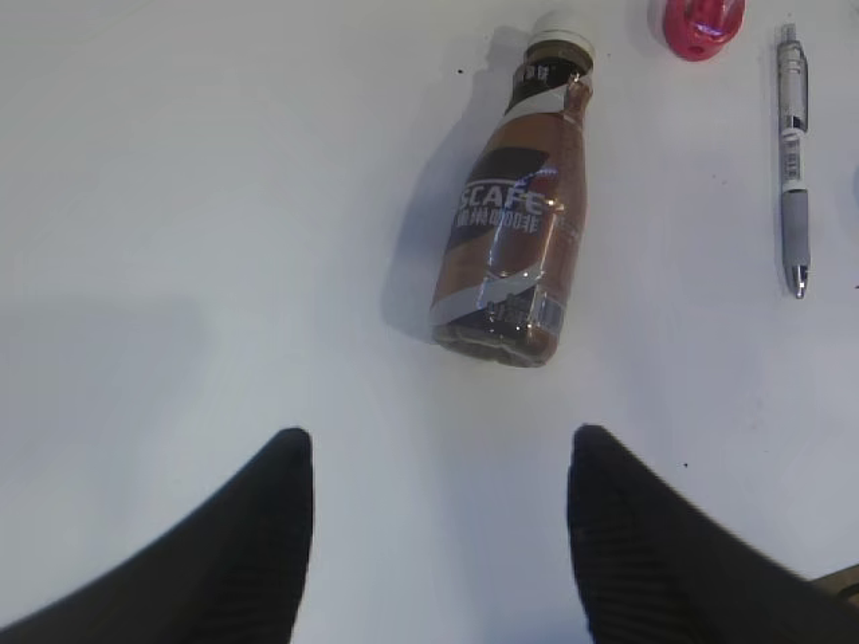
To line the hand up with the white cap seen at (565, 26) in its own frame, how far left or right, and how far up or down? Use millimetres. Right: 59 mm, up: 81 mm.
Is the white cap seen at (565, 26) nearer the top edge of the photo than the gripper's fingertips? Yes.
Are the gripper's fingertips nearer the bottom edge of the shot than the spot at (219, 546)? No.
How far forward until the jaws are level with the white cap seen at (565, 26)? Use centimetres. 23 cm.
